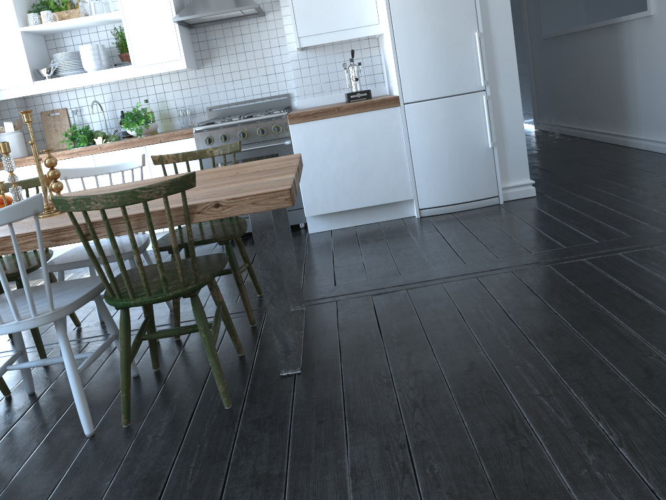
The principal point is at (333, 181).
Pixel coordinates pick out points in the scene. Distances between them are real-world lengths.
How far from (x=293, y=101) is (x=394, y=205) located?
4.28 ft

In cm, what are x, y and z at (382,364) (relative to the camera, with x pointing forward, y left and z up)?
(210, -18, -67)

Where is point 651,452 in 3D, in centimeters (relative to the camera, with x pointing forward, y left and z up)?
(143, -79, -67)

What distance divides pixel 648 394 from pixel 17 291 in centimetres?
224

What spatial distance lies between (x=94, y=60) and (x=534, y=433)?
3.99 m

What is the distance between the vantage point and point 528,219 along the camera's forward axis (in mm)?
3594

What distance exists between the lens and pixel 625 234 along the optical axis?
3.03 meters

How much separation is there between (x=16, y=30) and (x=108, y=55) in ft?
2.21

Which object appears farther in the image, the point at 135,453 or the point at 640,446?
the point at 135,453

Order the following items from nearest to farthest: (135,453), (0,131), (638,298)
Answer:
(135,453)
(638,298)
(0,131)

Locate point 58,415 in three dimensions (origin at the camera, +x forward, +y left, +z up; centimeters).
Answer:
(212, 102, -87)

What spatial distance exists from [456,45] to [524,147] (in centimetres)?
89

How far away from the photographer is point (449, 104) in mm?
3944

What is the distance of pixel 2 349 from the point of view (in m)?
2.88

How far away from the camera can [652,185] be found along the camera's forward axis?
3902 millimetres

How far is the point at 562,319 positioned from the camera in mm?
2215

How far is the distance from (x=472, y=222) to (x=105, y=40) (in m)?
3.24

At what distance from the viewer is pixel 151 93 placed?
4.74 metres

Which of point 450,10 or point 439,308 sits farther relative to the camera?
point 450,10

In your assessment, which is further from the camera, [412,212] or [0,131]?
[0,131]

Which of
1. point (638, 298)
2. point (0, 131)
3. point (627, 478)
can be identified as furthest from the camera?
point (0, 131)

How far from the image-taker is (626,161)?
4763mm

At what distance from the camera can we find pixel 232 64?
15.5ft
